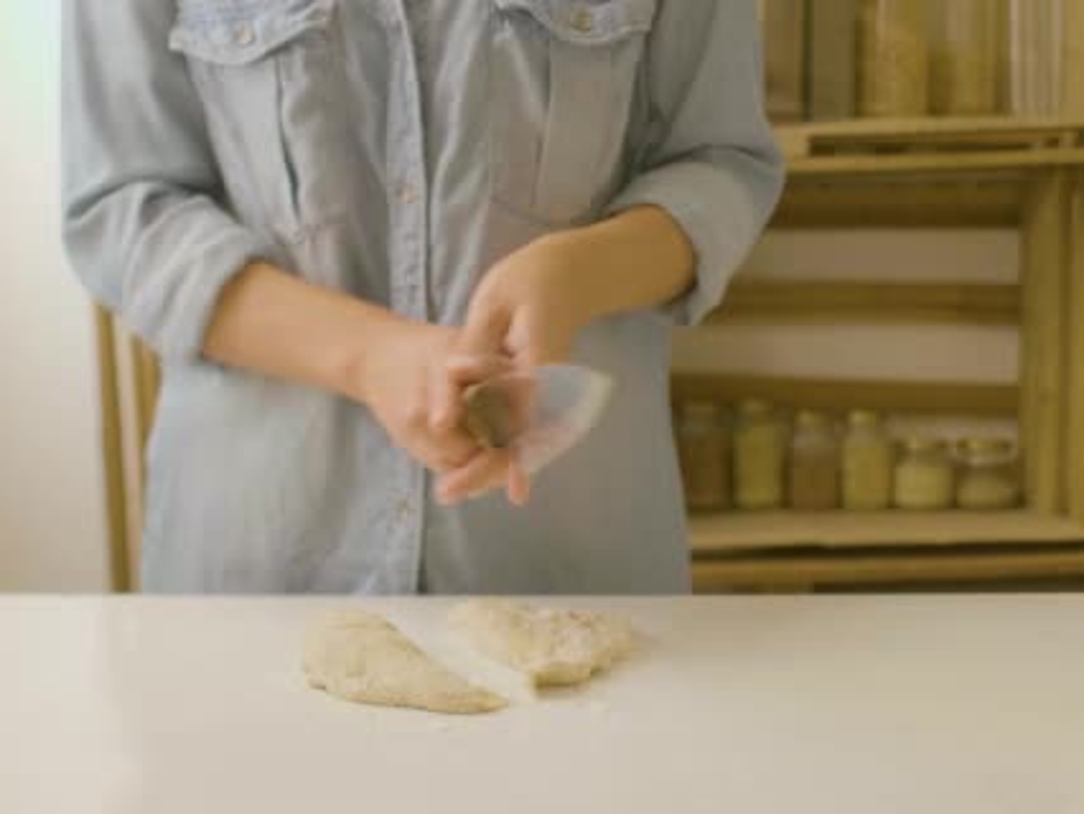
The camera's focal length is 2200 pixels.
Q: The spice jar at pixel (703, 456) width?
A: I'd put it at 0.05 meters.
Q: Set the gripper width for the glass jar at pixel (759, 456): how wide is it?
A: That'd be about 0.05 meters.
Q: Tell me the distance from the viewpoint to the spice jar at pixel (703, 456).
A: That's 2.30 meters.
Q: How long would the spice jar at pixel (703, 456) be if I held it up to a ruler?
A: Best guess, 0.11 meters.
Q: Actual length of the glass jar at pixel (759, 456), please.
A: I'd put the glass jar at pixel (759, 456) at 0.11 meters.
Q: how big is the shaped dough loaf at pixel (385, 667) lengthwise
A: 0.13 meters, roughly.
